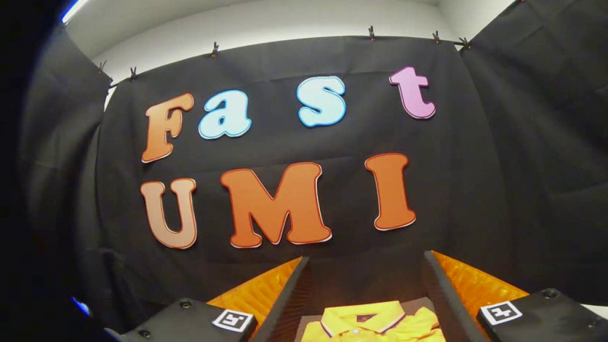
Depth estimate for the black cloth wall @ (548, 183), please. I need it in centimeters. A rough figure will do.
55 cm
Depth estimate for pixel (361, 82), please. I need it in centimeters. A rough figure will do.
95 cm
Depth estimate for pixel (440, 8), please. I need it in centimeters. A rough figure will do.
138 cm
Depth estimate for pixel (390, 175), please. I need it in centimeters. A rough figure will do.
84 cm
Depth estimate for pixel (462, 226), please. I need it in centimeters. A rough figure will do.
76 cm
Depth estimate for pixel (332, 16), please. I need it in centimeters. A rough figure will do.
136 cm
